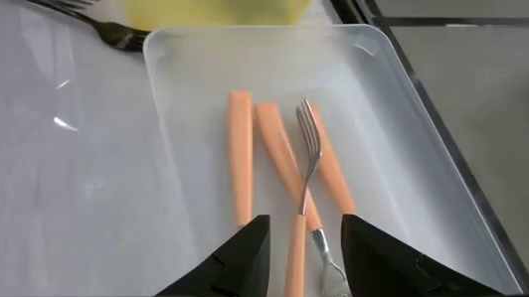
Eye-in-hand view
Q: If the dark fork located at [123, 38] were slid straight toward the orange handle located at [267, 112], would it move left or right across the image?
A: right
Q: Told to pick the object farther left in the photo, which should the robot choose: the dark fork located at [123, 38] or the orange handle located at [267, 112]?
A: the dark fork
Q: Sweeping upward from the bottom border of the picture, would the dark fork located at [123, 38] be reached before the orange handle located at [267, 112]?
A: no
